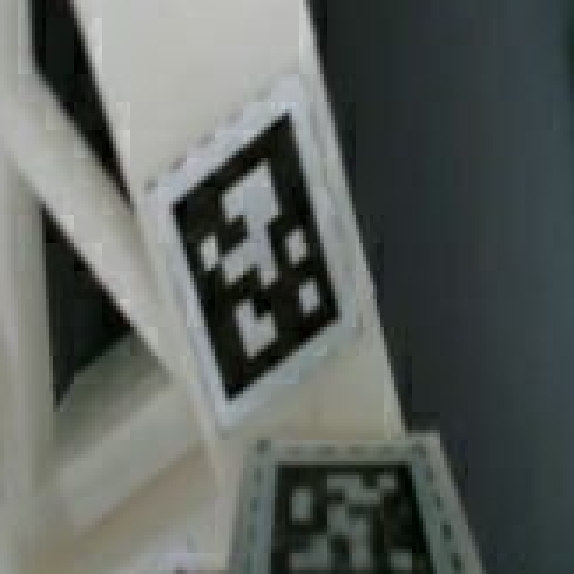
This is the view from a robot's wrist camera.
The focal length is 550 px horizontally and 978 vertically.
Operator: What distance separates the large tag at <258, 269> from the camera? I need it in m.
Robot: 0.090m
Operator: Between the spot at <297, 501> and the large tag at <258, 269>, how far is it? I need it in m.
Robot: 0.025m
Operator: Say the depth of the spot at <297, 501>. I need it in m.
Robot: 0.073m
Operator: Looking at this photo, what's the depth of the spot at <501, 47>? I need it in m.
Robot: 0.175m
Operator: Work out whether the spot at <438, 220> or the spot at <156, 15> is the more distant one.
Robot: the spot at <438, 220>
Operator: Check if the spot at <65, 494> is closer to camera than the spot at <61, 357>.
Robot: yes
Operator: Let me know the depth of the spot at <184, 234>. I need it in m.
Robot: 0.090m
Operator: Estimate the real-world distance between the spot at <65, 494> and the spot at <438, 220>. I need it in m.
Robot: 0.126m
